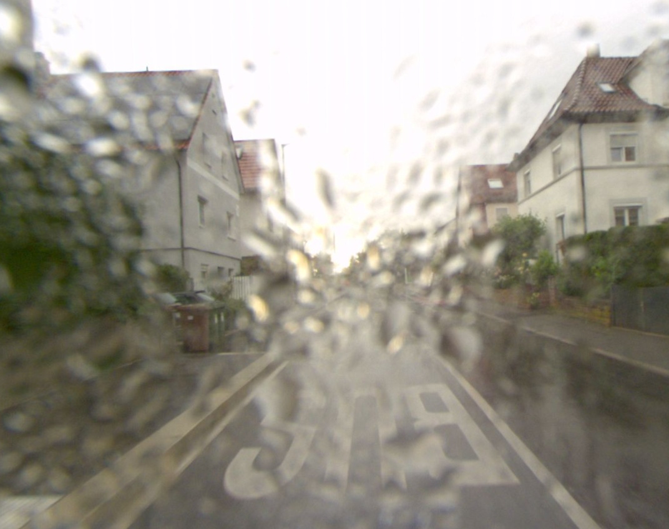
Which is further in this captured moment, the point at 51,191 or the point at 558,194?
the point at 558,194

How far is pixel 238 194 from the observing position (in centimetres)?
2912

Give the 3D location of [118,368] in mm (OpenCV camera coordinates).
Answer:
(-3480, 1747, 9998)

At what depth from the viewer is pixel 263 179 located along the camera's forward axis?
34590 millimetres

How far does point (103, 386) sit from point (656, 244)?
12806 mm

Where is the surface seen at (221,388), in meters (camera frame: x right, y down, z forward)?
(-1.51, 1.76, 8.29)

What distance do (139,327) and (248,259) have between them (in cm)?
2120

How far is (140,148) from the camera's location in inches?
842

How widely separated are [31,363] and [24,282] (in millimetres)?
1137

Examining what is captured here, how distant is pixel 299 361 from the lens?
11.8m

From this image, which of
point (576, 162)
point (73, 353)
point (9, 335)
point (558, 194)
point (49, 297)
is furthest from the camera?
point (558, 194)

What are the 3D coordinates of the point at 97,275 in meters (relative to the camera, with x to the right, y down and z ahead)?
(-3.45, 0.17, 9.11)

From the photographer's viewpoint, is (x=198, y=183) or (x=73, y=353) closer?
(x=73, y=353)

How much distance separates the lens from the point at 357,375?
32.4 feet

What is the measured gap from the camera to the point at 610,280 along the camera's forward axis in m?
13.7

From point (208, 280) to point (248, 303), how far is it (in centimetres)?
169

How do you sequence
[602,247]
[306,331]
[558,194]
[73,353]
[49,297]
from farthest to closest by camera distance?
1. [558,194]
2. [306,331]
3. [602,247]
4. [73,353]
5. [49,297]

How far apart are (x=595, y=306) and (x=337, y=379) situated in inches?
338

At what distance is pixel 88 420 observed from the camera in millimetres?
6765

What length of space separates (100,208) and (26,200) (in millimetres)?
1903

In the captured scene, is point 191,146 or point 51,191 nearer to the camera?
point 51,191

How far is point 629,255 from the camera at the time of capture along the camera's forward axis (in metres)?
13.7

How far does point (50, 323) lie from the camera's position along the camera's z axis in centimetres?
779
